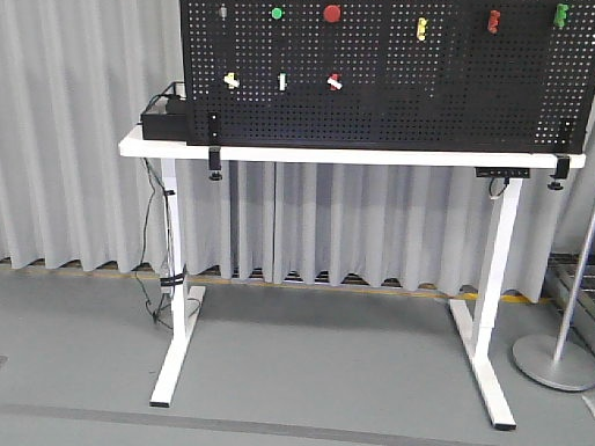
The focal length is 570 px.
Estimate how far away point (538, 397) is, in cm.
183.2
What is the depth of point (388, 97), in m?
1.39
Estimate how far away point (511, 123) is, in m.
1.40
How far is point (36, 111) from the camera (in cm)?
226.1
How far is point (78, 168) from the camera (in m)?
2.31
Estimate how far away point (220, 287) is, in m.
2.42
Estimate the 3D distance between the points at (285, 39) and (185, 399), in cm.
114.9
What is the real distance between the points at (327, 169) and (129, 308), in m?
0.98
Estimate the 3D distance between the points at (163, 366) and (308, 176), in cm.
88.4
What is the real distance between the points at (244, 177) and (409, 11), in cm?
104.3
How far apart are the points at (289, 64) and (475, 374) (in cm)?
124.0
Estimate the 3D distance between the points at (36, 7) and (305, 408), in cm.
177.4
